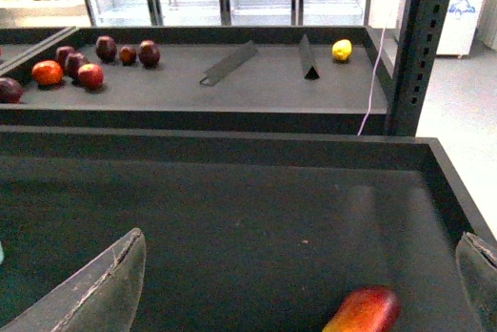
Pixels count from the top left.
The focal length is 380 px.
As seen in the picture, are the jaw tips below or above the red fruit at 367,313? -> above
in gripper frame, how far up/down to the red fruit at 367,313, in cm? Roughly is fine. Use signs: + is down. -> 33
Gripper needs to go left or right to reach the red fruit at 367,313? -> right
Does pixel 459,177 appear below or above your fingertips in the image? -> above
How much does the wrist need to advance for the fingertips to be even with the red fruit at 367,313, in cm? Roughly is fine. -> 24
